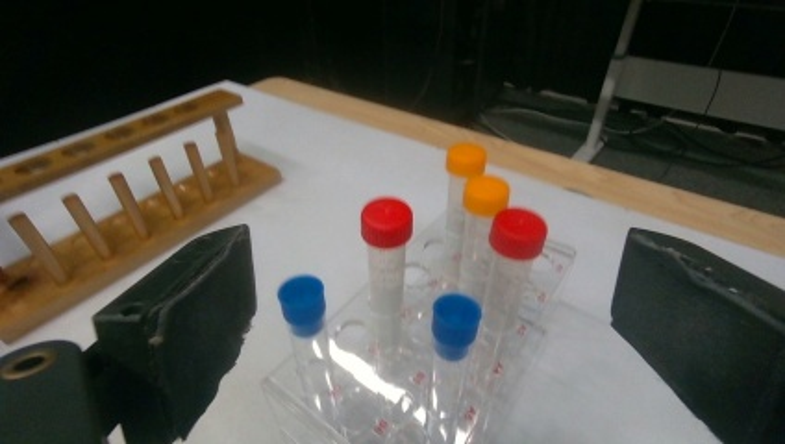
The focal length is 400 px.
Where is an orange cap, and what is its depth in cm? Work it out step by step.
Location: (465, 152)
Edges: (447, 160), (485, 160)
Span in the image = 485 − 447 = 38 px
Physical span ≈ 2.0 cm
Depth = focal length × physical span ÷ span in the image = 400 × 2.0 ÷ 38 = 21.1 cm
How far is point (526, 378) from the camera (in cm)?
23.9
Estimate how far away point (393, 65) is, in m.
1.532
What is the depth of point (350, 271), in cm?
31.1
